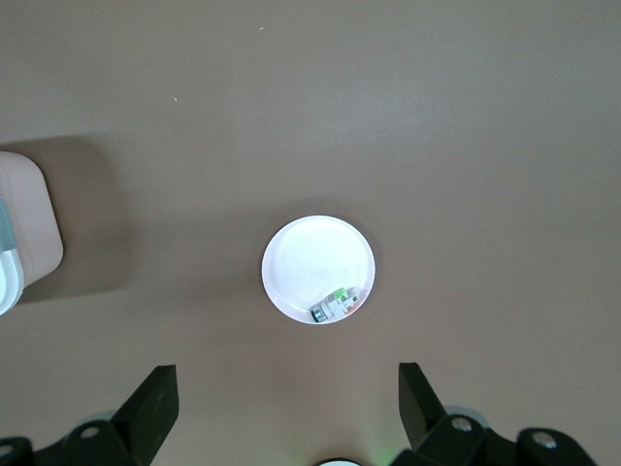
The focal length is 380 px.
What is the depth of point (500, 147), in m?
0.593
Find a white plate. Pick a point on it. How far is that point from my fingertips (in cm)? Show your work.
Where the fingertips would meet: pixel (287, 371), depth: about 16.4 cm
White plate: pixel (317, 256), depth: about 62.2 cm
Forward = object depth - fingertip depth = 62.2 - 16.4 = 45.8 cm
Right of the fingertips: about 1.9 cm
Down from the fingertips: about -2.3 cm
Total distance = sqrt(forward^2 + right^2 + down^2) = sqrt(45.8^2 + 1.9^2 + (-2.3)^2) = 45.9 cm
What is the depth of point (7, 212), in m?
0.464
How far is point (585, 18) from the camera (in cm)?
55.7
